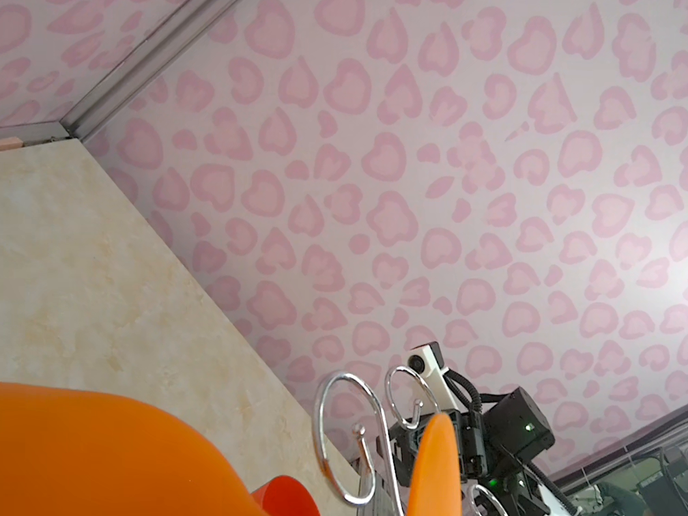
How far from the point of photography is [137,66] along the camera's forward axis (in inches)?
28.42

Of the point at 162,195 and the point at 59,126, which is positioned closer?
the point at 59,126

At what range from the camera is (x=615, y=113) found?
2.297 ft

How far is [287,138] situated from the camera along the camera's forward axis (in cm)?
75.9

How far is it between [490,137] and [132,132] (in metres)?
0.553

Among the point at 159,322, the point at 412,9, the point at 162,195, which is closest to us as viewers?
the point at 159,322

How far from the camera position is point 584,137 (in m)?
0.715

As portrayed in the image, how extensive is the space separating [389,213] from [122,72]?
0.423 m

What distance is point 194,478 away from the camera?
13.7 centimetres

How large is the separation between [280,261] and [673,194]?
67.6 cm

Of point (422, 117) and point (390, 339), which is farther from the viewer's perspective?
point (390, 339)

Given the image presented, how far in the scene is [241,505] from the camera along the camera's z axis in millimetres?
136

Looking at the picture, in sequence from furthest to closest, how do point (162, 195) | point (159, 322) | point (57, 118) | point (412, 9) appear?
1. point (162, 195)
2. point (57, 118)
3. point (412, 9)
4. point (159, 322)

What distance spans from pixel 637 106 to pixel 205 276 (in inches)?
29.74

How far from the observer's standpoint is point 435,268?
80.1 cm

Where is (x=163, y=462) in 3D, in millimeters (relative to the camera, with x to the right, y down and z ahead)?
(-53, 58, 139)

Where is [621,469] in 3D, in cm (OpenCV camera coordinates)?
(56.9, 40.5, 83.6)

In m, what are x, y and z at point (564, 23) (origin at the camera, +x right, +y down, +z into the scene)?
(0.324, -0.315, 0.672)

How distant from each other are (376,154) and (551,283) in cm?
37.5

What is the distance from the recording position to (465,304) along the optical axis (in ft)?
2.674

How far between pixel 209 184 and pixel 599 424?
85.1 cm

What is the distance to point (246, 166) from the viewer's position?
77.9 cm
